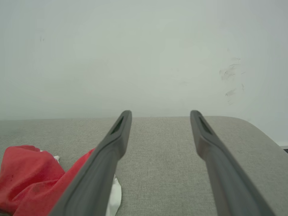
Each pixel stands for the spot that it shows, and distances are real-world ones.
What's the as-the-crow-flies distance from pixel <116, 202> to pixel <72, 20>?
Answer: It comes to 59.9 centimetres.
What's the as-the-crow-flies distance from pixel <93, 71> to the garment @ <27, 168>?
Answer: It comes to 45.2 centimetres.
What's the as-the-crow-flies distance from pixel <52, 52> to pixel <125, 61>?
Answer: It comes to 28.5 centimetres.
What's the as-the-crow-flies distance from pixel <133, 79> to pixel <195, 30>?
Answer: It comes to 30.4 centimetres.
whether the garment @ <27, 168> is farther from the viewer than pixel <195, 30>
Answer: no
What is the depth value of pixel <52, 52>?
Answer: 59.0 centimetres or so.
